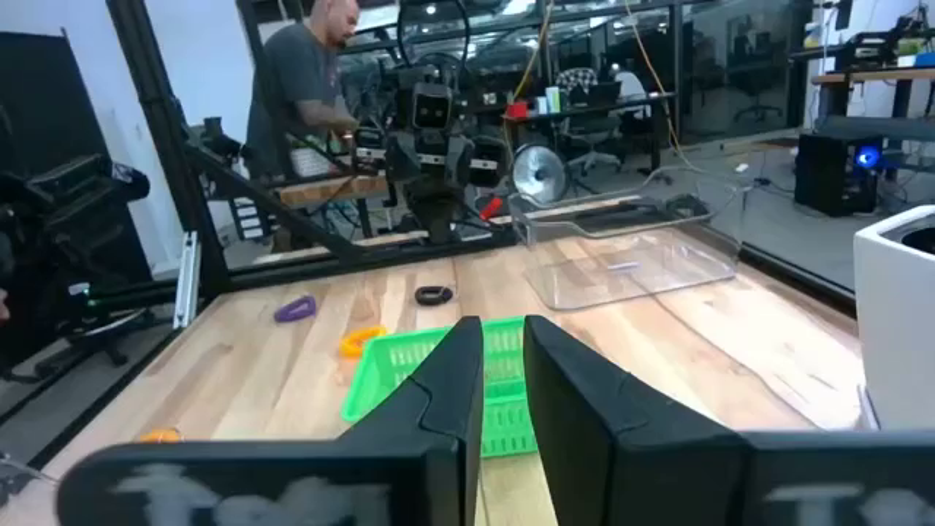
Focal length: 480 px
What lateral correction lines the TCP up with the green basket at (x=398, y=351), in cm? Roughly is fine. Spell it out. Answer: Seven centimetres to the left
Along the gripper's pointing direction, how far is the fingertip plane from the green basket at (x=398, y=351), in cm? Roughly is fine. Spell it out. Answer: Twenty-six centimetres
